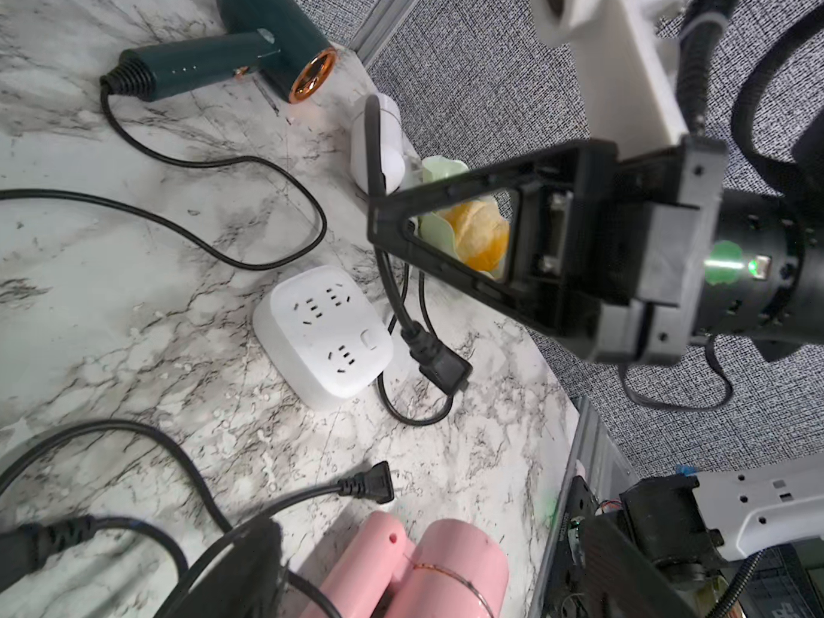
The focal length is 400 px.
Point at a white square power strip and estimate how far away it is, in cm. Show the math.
Position in the image: (319, 328)
Edge pixels: (283, 281), (363, 388)
Span in the image = sqrt((363 - 283)^2 + (388 - 281)^2) = 134 px
True span: about 9.4 cm
Depth = focal length * true span / span in the image = 400 * 9.4 / 134 = 28.1 cm
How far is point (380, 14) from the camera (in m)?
0.701
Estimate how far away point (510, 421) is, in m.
0.490
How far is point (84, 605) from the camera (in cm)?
17.0
